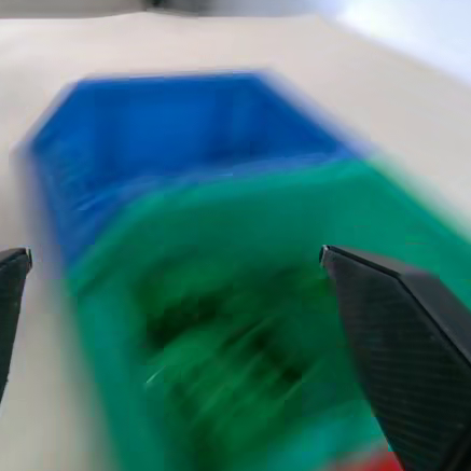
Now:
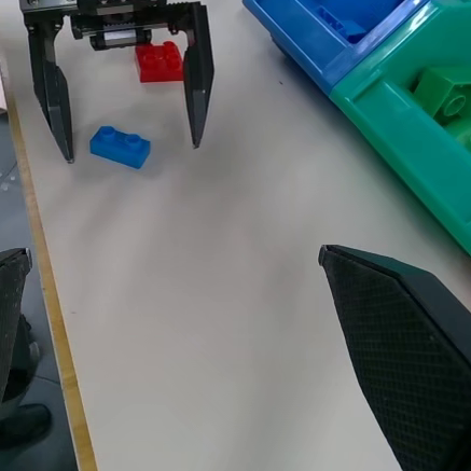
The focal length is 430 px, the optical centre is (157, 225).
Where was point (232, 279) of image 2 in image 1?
out of view
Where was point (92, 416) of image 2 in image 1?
out of view
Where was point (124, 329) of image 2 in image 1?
out of view
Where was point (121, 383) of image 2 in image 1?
out of view
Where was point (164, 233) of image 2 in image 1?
out of view
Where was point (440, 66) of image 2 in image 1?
[190, 252]
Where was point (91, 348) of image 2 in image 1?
out of view
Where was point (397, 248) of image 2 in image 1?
out of view
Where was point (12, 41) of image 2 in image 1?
out of view
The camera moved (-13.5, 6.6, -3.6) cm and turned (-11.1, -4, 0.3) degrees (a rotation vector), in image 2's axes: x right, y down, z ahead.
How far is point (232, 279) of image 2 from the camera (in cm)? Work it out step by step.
In image 1: out of view, so can't triangulate
Depth ≈ 20.3 cm
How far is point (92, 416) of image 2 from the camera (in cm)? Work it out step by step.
In image 1: out of view, so can't triangulate
Depth ≈ 16.3 cm
